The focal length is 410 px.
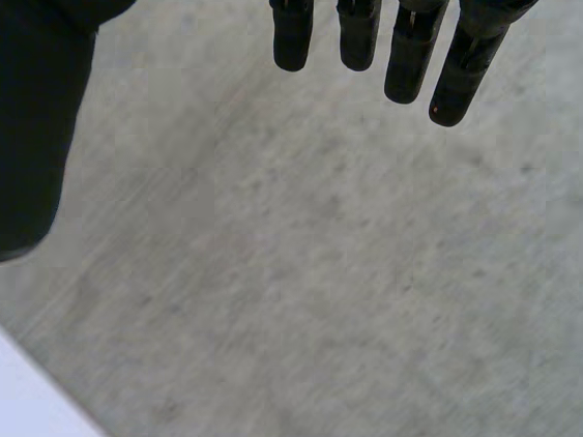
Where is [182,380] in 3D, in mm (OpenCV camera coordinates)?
(-134, 199, 497)

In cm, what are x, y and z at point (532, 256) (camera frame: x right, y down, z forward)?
(30.0, 4.7, 51.6)

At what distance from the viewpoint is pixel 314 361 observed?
49.8 cm

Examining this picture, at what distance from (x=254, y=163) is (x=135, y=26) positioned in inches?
11.16

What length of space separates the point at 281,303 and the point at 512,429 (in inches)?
11.90

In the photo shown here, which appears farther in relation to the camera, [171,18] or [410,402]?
[171,18]

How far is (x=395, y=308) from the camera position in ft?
1.666

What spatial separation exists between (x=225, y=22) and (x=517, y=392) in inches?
24.43

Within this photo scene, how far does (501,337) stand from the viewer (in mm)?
498

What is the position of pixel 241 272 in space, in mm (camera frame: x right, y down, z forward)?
(-64, 69, 520)

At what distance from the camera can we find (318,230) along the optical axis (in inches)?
20.81

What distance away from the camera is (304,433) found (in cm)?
48.2

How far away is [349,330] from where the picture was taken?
0.504 m

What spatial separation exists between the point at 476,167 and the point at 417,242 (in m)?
0.129

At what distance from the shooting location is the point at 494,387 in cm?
48.7

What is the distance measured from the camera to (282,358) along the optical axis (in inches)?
19.64

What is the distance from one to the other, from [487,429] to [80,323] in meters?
0.510

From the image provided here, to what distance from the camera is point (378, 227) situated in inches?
20.77

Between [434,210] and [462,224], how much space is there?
0.126 feet

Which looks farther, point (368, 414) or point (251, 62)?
point (251, 62)
